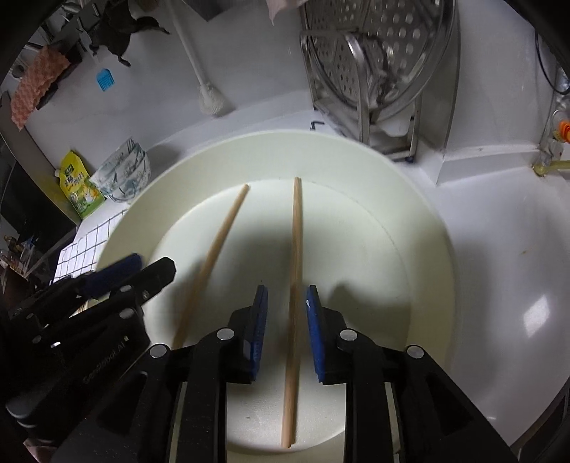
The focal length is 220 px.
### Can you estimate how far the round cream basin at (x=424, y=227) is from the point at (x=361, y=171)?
around 0.074 m

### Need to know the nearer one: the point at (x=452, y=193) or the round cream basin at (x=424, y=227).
the round cream basin at (x=424, y=227)

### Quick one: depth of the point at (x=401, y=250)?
around 0.155 m

